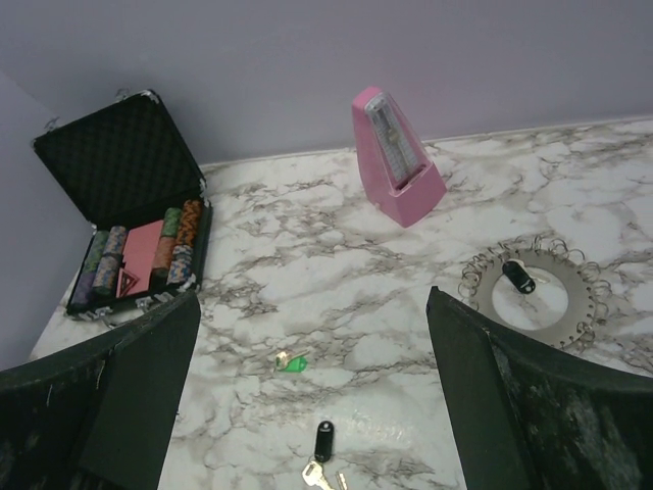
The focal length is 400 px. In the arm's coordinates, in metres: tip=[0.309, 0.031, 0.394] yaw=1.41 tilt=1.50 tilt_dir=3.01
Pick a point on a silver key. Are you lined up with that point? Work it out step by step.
Silver key: pixel (313, 474)
Where the gripper would land, going straight down: (454, 451)
Gap right in the picture ~ -0.169 m
Gap up in the picture ~ -0.014 m
Picture right, in the arm's axes = (cos(yaw), sin(yaw)) = (cos(1.41), sin(1.41)) = (0.160, 0.987)
Picture up, in the arm's axes = (-sin(yaw), cos(yaw)) = (-0.987, 0.160)
Move = gap right * picture right + gap up * picture up = -0.169 * (0.160, 0.987) + (-0.014) * (-0.987, 0.160) = (-0.013, -0.169) m
New position = tip + move = (0.309, 0.031) + (-0.013, -0.169) = (0.296, -0.138) m
Distance to move = sqrt((-0.013)**2 + (-0.169)**2) = 0.169 m
Lined up (within 0.02 m)? 0.169 >= 0.02, so no
